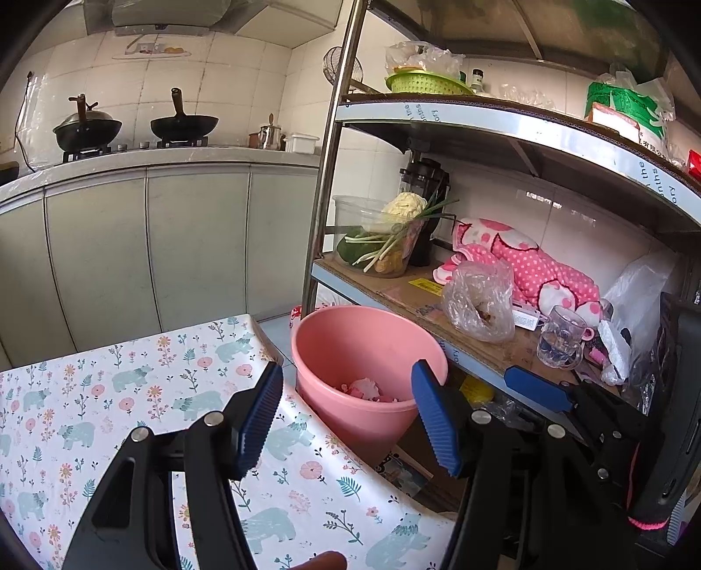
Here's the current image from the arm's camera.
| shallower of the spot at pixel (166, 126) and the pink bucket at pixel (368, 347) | The pink bucket at pixel (368, 347) |
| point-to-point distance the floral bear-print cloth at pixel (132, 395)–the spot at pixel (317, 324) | 30.2 cm |
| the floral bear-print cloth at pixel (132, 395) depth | 24.3 cm |
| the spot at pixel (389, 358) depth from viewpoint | 48.9 cm |
